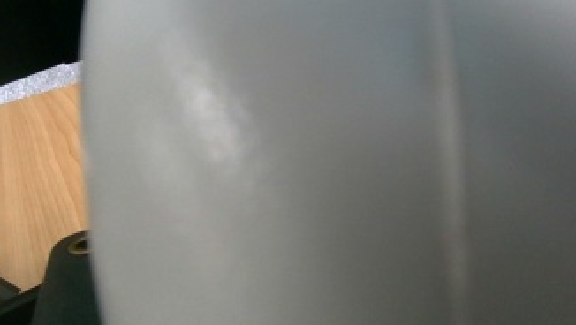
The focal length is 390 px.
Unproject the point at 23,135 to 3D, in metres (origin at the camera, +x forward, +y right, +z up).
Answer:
(0.434, -0.311, 0.032)

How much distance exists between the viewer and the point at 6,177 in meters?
0.40

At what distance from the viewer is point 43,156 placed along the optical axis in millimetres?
416

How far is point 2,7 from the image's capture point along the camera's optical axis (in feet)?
3.27

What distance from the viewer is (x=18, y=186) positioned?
1.278 feet

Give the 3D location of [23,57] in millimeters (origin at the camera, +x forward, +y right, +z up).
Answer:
(1112, -803, 320)

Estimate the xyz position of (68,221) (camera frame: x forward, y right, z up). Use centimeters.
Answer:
(36.8, -21.6, -5.8)

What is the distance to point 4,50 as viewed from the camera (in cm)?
106.5

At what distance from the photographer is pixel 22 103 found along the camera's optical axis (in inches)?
18.39

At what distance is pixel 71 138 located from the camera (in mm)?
434

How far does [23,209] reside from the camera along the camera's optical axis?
37.2 cm

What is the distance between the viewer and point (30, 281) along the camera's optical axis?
0.33 meters
